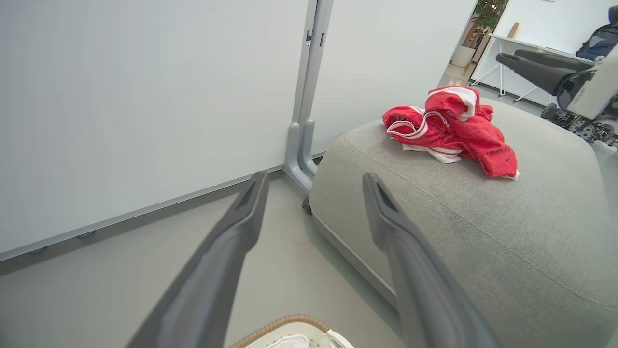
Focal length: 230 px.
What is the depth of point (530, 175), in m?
0.459
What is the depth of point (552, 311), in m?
0.301
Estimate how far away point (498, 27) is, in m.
2.821
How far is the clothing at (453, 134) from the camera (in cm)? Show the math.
Real size: about 13.8 cm
Endpoints: (445, 163), (467, 88)
Size in pixels = sqrt((467 - 445)^2 + (163 - 88)^2) = 78 px
Depth = focal length * real size / size in pixels = 230 * 13.8 / 78 = 40.7 cm
